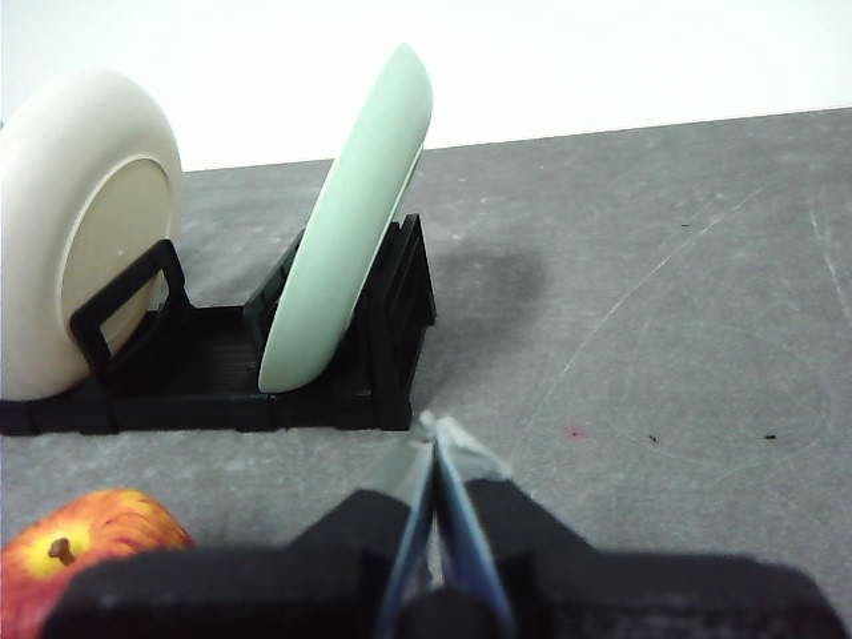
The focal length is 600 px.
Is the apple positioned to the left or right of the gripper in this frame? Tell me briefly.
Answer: Left, as far as I can tell.
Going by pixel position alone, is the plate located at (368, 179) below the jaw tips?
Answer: No.
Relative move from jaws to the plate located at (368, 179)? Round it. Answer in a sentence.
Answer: Move the gripper 3 cm to the left, 4 cm up and 13 cm forward.
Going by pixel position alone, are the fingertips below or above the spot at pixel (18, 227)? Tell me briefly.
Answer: In the image, the fingertips are below the spot at pixel (18, 227).
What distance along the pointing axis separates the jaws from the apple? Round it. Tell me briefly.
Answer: About 6 cm.
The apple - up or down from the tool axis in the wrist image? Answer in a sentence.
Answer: Move the hand down.
